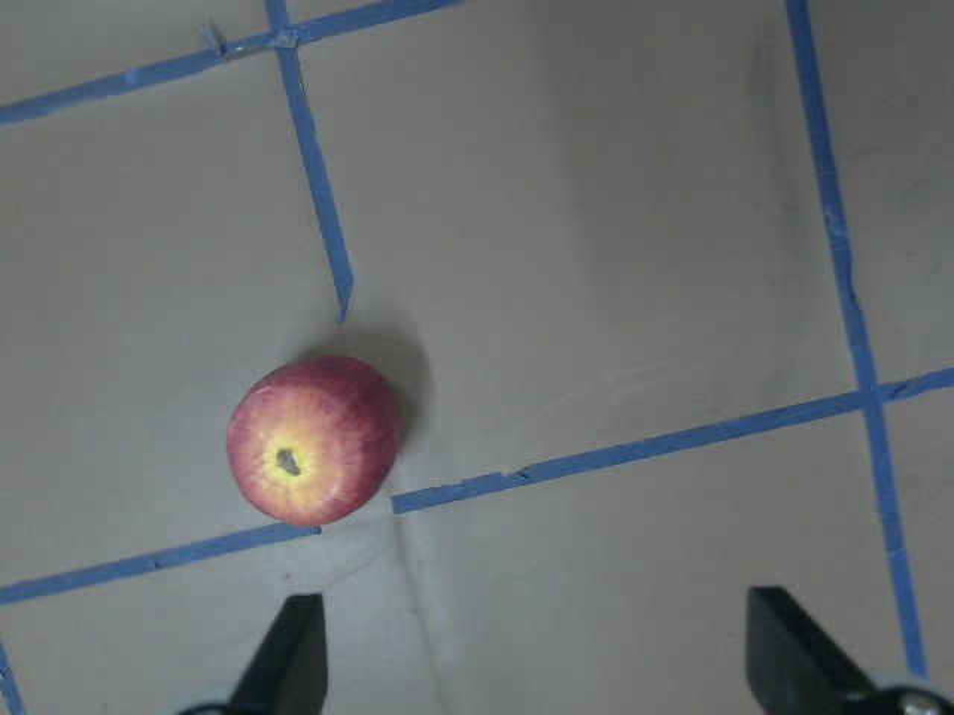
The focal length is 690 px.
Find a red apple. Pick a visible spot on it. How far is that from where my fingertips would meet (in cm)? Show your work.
Where the fingertips would meet: pixel (531, 606), depth ~ 16.0 cm
Red apple: pixel (316, 431), depth ~ 29.1 cm
Forward = object depth - fingertip depth = 29.1 - 16.0 = 13.1 cm
Right of the fingertips ~ -8.0 cm
Down from the fingertips ~ -2.7 cm
Total distance = sqrt(forward**2 + right**2 + down**2) = sqrt(13.1**2 + (-8.0)**2 + (-2.7)**2) = 15.6 cm
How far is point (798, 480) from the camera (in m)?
0.35
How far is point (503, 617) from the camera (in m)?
0.37
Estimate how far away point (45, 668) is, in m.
0.38
